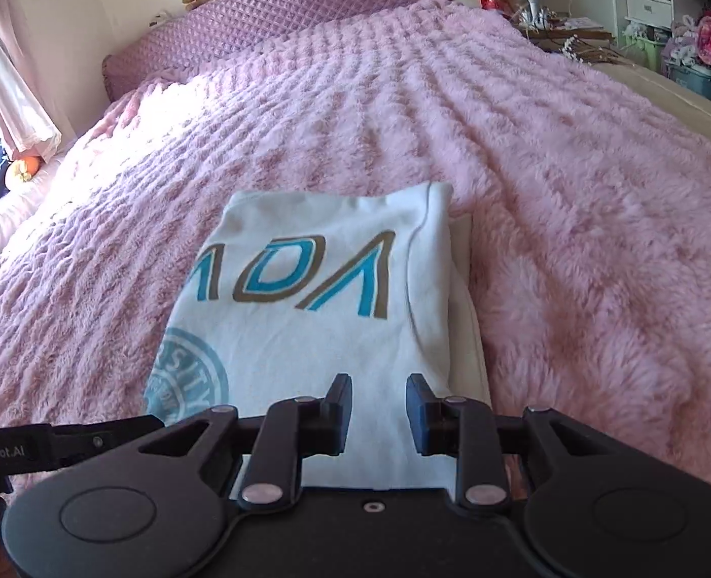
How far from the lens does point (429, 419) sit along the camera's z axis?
3.67 inches

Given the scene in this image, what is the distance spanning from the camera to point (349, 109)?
609mm

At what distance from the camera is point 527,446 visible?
7.6 centimetres

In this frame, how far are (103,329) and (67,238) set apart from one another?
0.495m

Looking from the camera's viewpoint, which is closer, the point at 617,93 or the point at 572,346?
the point at 572,346

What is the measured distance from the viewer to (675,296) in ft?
0.561

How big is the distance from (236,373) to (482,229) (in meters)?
0.204

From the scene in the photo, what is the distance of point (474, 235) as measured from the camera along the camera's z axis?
0.891ft

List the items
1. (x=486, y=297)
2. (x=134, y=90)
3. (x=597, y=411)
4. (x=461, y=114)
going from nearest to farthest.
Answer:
(x=597, y=411) < (x=486, y=297) < (x=461, y=114) < (x=134, y=90)

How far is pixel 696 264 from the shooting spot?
0.583ft

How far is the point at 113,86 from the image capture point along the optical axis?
1.683 m

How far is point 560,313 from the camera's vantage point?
198 millimetres

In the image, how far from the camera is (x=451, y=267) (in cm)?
24.5

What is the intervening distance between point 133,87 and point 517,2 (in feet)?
6.959

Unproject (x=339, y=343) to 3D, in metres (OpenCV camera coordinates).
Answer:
(-0.010, 0.033, 0.228)

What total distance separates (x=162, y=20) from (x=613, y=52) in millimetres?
2340

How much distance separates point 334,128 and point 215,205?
225mm

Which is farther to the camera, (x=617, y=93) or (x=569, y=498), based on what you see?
(x=617, y=93)

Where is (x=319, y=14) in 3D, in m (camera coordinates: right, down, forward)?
(-0.204, -1.367, 1.521)

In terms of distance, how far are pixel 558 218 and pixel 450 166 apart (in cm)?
13.8

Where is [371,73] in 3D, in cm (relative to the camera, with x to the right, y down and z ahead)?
(3.3, -53.3, 82.7)

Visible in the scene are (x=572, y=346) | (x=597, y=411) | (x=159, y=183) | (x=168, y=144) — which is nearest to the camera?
(x=597, y=411)

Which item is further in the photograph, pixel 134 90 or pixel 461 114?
pixel 134 90
